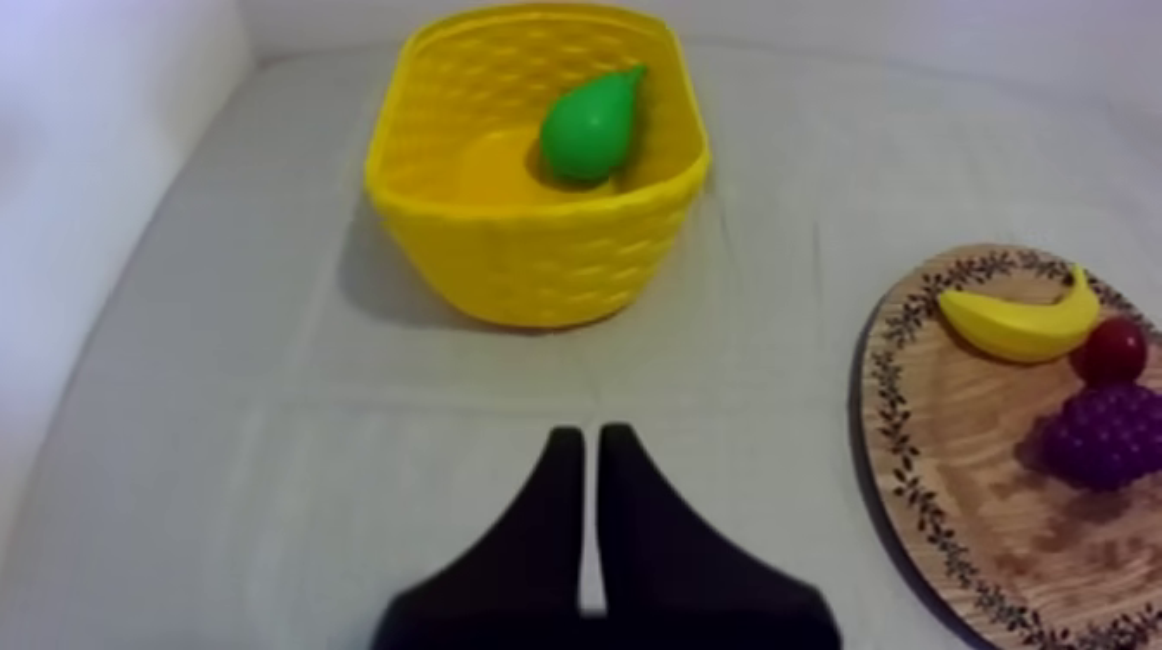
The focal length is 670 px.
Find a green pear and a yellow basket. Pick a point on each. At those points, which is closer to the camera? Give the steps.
Green pear: at (590, 127), depth ≈ 45.2 cm
Yellow basket: at (517, 260), depth ≈ 35.2 cm
Comparison: 35.2 < 45.2
Closer to the camera: yellow basket
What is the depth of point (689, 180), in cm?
34.0
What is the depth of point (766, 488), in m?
0.359
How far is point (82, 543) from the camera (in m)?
0.331
